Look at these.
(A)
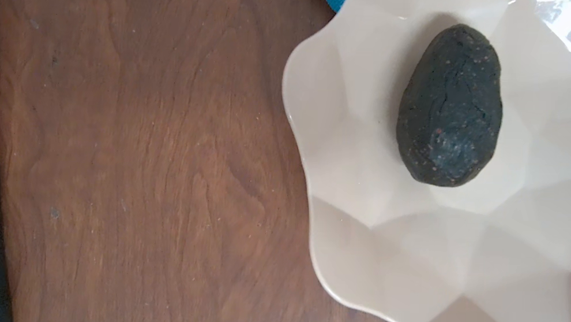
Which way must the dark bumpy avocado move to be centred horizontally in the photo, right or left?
Left.
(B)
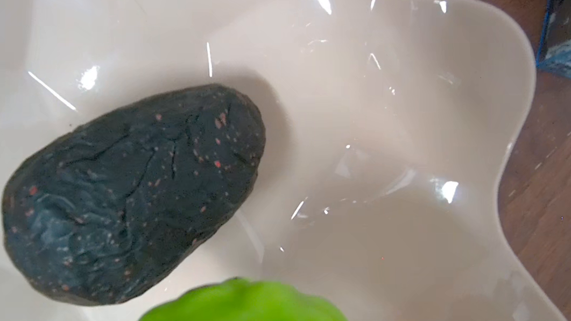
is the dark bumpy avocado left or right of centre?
Left.
